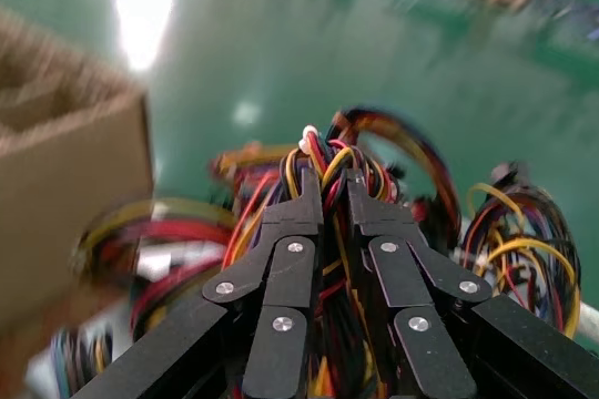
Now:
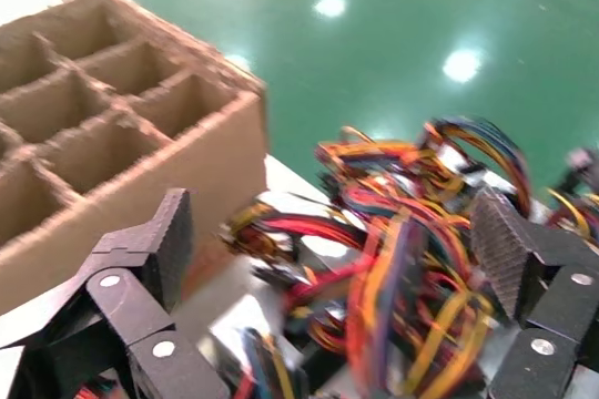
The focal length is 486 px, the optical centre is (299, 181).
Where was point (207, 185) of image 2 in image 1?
[64, 205]
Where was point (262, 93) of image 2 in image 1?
[145, 102]
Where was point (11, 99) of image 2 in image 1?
out of view
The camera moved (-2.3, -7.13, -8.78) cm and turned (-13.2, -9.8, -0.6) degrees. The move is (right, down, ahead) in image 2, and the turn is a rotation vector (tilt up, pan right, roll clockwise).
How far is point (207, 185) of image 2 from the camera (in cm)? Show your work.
Same point in image 1: (64, 205)
Lens distortion: small
Corrected for the turn = (64, 205) rotated by (13.2, 9.8, 0.6) degrees = (157, 92)
Disparity in y = 92 - 185 = -93 px
Pixels from centre = 92 - 181 = -89 px
Depth = (focal length * move down - pixels from centre * move ahead) / disparity = (486 * (-7.13) - (-89) * (-8.78)) / (-93) = (-3465.18 - 781.42) / (-93) = -4246.6 / (-93) = 45.7 cm
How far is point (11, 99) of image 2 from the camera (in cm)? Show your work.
Same point in image 1: out of view, so can't triangulate
Depth: about 47.5 cm
